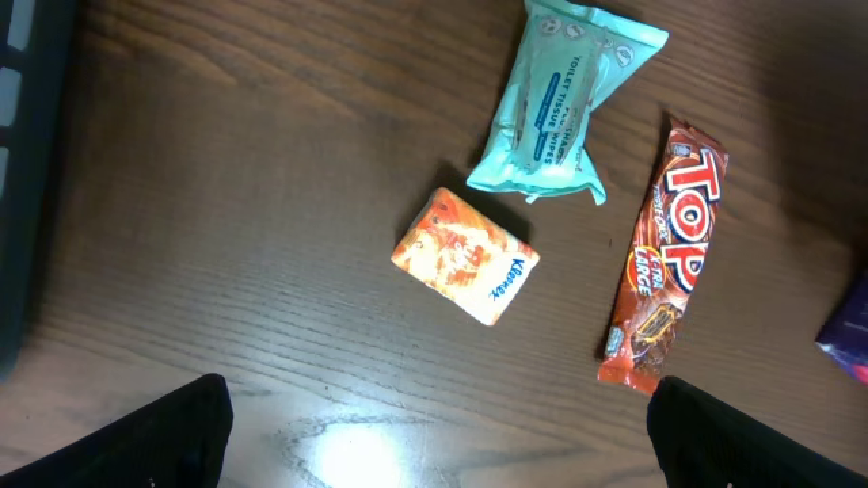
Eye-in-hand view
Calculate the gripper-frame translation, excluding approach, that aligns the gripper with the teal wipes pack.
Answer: 3 inches to the right and 3 inches up
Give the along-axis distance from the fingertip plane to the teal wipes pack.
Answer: About 8 inches
